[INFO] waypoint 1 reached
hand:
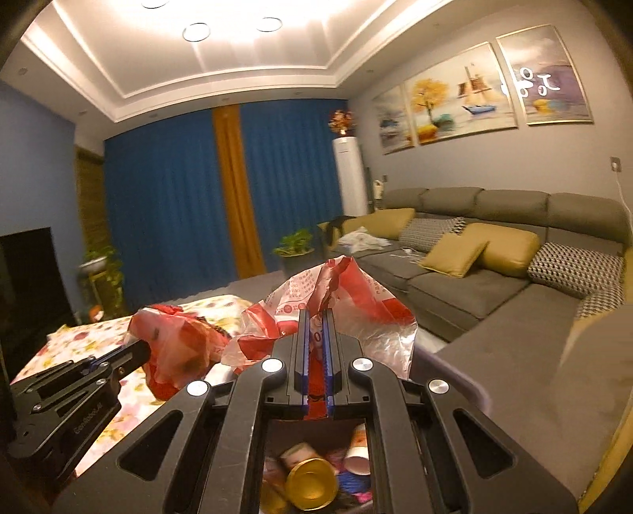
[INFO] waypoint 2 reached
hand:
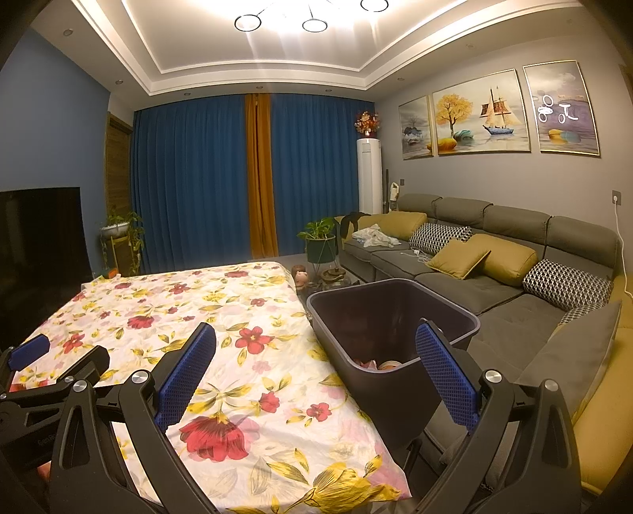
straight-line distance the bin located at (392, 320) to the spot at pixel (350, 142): 11.2 feet
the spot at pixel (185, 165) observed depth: 9.0 feet
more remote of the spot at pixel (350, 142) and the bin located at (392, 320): the spot at pixel (350, 142)
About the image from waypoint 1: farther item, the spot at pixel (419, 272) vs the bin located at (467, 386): the spot at pixel (419, 272)
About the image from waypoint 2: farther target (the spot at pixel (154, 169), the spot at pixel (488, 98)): the spot at pixel (154, 169)
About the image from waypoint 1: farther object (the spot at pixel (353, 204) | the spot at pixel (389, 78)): the spot at pixel (353, 204)
